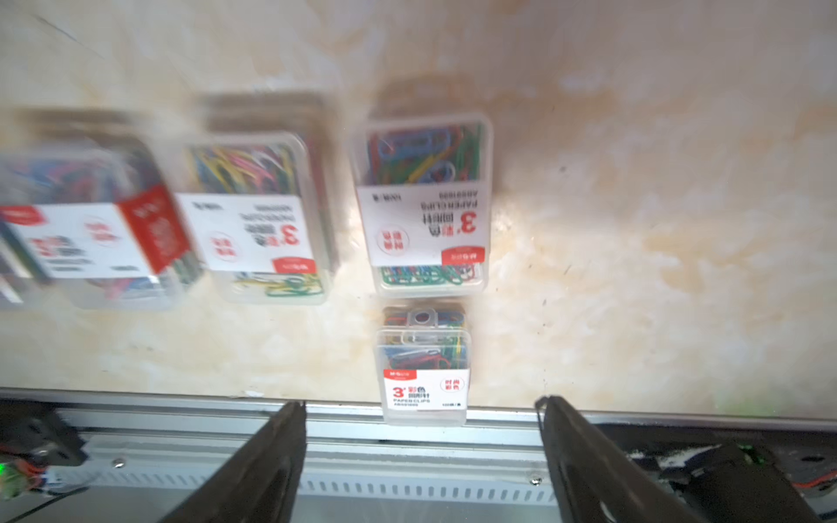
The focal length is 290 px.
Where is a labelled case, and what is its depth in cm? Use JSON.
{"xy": [423, 340], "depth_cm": 15.7}
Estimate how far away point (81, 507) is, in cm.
29.7
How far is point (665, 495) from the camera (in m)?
0.060
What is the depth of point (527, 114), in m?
0.120
